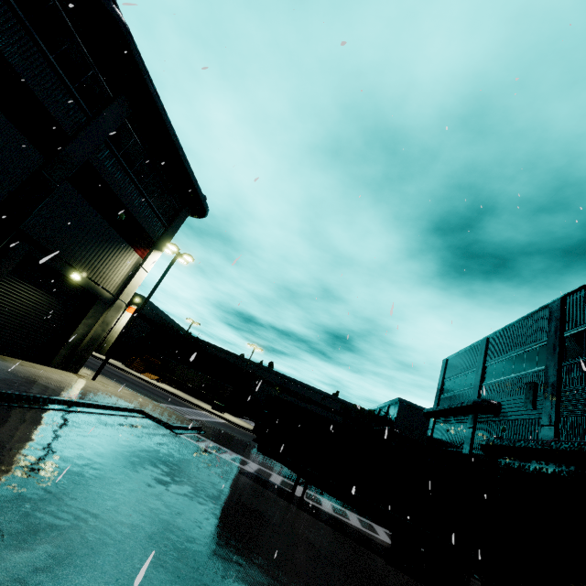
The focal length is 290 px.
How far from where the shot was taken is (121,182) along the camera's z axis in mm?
16203

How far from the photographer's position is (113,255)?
685 inches

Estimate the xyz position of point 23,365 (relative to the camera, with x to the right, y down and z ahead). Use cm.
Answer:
(-1216, 328, 1321)

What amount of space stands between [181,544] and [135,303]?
4927 centimetres

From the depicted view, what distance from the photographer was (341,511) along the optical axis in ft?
48.6

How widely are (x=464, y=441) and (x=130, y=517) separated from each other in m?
23.9

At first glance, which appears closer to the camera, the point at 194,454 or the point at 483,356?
the point at 194,454

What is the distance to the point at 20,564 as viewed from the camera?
3.62 meters

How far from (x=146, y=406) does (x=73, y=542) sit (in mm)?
14211

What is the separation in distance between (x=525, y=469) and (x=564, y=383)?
12864mm

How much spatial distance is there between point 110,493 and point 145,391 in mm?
23638

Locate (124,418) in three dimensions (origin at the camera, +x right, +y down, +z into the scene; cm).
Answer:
(-765, 570, 1327)

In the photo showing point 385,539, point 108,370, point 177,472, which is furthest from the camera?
point 108,370

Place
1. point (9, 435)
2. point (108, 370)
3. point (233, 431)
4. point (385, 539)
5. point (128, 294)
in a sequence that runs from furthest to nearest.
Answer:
point (108, 370) → point (233, 431) → point (128, 294) → point (385, 539) → point (9, 435)

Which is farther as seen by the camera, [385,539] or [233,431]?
[233,431]

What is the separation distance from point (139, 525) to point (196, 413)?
981 inches

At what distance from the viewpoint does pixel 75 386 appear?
545 inches

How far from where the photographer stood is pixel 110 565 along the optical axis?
168 inches

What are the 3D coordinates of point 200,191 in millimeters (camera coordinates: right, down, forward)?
(-6597, -7181, 20797)

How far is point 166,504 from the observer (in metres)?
6.92

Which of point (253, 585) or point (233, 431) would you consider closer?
point (253, 585)

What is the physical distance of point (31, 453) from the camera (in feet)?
21.1

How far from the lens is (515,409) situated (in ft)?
59.0
